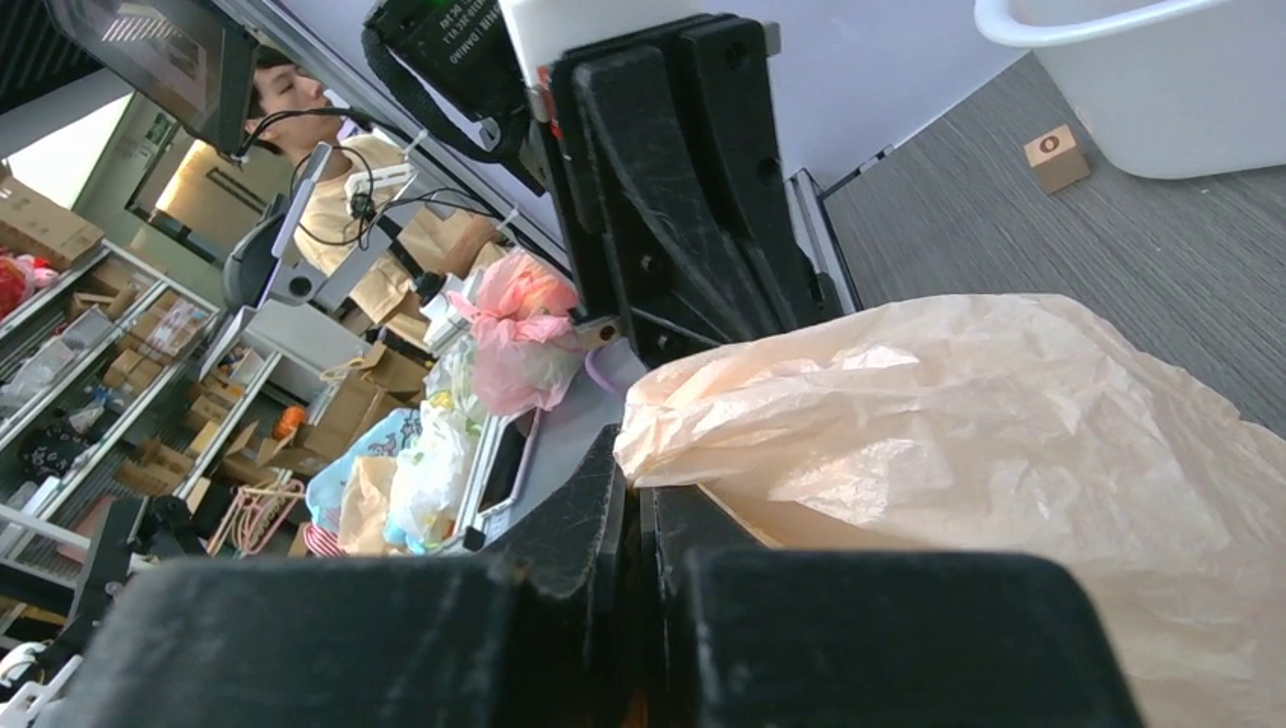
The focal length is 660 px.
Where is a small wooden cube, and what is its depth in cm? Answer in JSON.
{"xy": [1056, 158], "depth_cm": 45.6}
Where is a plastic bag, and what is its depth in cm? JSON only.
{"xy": [523, 334], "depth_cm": 82.0}
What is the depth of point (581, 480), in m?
0.110
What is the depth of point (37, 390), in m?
3.291
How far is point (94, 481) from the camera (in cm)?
324.6
